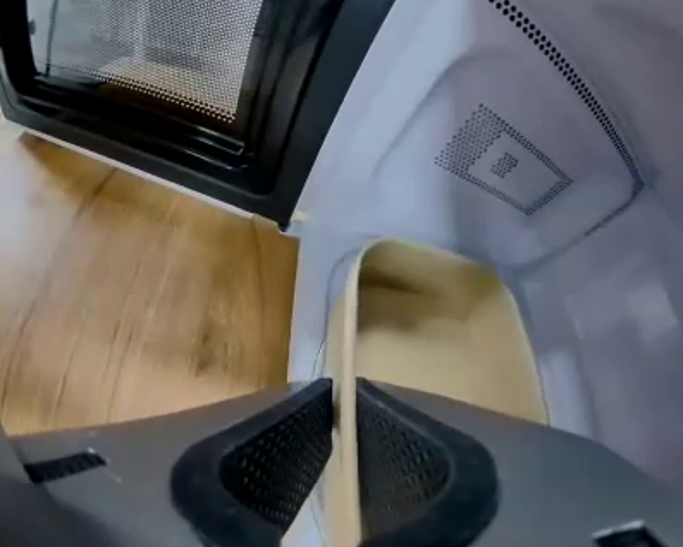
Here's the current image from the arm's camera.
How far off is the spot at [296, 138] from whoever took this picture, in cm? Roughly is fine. roughly 14 cm
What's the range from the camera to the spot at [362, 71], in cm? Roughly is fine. roughly 11 cm
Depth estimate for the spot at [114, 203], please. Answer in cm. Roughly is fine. roughly 16 cm
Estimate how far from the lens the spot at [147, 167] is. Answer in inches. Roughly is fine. roughly 7 in
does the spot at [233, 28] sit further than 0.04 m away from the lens yes
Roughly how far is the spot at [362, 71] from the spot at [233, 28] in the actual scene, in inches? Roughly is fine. roughly 3 in
